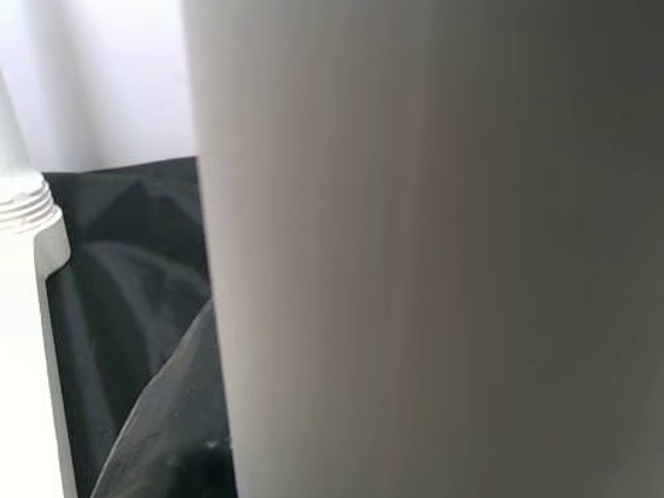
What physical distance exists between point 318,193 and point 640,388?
35 mm

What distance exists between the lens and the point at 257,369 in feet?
0.201

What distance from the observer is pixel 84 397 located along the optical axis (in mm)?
321

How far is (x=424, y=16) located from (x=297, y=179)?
17 millimetres

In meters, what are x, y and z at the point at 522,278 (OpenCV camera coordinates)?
(0.016, 0.002, 0.048)

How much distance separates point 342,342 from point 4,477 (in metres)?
0.270

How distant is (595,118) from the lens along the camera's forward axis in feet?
0.140

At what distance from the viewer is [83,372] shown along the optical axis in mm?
342

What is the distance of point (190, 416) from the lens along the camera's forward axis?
6.5 cm

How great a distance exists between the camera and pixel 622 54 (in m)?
0.041

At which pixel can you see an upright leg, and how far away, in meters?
(461, 223), 0.046 meters

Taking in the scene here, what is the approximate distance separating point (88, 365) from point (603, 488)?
339 millimetres

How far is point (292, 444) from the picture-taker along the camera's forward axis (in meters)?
0.062

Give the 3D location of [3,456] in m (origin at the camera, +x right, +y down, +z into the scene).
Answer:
(-0.151, 0.095, 0.274)

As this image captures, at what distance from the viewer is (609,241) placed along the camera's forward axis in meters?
0.046
